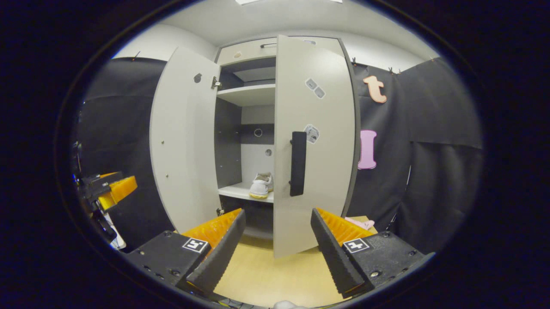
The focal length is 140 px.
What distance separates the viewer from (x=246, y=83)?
657 mm

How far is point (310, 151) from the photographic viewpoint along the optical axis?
1.058 ft

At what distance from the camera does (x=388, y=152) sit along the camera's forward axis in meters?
0.769

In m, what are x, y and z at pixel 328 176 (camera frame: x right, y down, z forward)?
(0.143, 0.056, 0.353)

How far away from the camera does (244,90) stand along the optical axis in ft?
1.430

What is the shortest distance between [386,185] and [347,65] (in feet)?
3.231

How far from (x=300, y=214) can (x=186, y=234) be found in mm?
318

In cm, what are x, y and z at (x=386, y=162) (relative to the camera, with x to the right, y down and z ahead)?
(82.3, 3.3, 78.2)

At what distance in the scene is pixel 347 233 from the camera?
0.086 m

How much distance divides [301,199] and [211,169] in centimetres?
33.9

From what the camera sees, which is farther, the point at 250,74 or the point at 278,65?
the point at 250,74

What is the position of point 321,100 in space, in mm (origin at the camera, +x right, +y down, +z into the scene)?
(117, -168, 313)

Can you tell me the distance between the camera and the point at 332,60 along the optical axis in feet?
0.999

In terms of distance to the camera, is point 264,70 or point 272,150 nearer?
point 264,70

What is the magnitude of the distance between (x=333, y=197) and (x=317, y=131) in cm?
22.3

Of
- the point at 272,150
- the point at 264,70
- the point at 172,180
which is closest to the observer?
the point at 172,180

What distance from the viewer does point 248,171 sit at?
0.756 m

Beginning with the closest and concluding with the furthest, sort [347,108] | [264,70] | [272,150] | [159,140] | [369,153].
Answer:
[159,140] → [347,108] → [264,70] → [272,150] → [369,153]

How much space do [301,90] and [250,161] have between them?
533mm

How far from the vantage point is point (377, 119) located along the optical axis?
76.3 cm

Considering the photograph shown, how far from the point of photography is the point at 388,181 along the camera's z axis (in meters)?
0.792

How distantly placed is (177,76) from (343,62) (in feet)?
1.711

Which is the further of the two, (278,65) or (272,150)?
(272,150)
